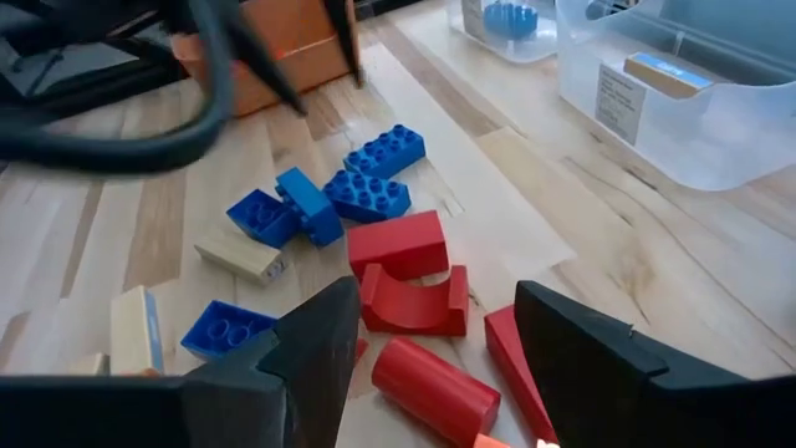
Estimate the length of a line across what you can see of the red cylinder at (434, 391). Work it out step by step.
Real size ≈ 2.9 cm
Edges: (419, 418), (450, 365)
Size in pixels = √((450 − 419)² + (418 − 365)²) = 61 px
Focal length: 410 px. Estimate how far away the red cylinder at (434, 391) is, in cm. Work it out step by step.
Depth = focal length × real size / size in pixels = 410 × 2.9 / 61 = 19.5 cm
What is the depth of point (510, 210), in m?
0.295
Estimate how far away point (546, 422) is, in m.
0.175
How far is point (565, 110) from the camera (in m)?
0.367
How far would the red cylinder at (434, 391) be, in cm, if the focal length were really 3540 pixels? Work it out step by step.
Depth = focal length × real size / size in pixels = 3540 × 2.9 / 61 = 168.3 cm
